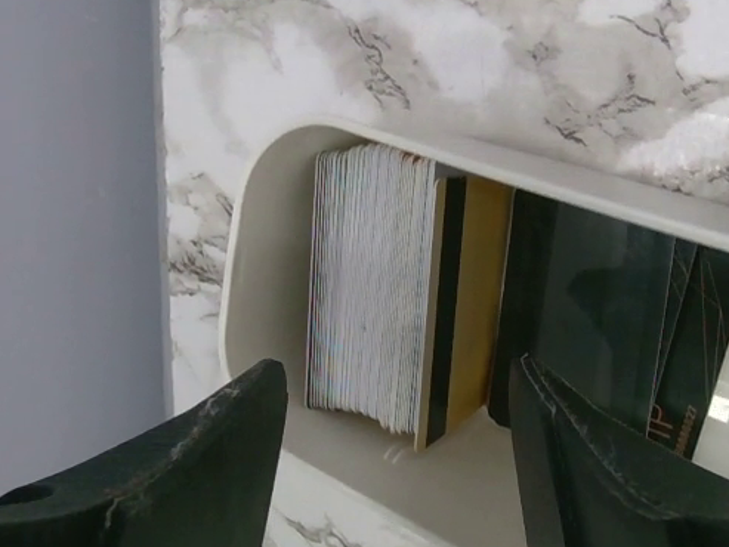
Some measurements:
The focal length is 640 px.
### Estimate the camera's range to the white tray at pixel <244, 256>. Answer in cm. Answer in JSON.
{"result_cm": 19.9}

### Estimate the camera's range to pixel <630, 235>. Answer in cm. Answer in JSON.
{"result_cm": 19.1}

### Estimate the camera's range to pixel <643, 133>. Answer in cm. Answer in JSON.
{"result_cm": 19.7}

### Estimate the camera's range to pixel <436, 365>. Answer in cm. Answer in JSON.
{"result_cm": 19.7}

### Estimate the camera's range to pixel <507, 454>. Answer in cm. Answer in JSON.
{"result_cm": 20.4}

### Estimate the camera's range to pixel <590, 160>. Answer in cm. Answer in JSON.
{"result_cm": 20.7}

